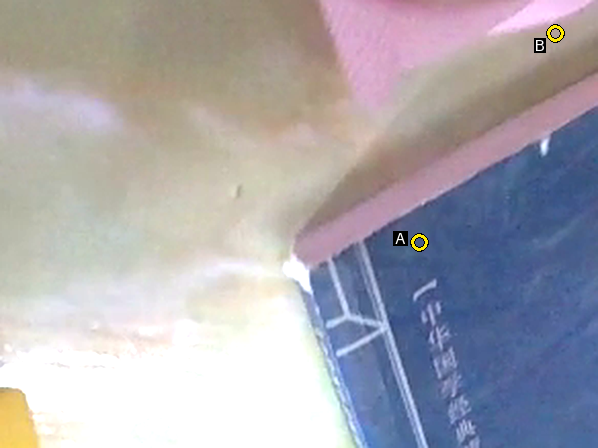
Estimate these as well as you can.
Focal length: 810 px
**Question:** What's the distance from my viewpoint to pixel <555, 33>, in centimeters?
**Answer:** I'd estimate 13.8cm.

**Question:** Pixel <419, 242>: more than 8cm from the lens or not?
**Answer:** Yes

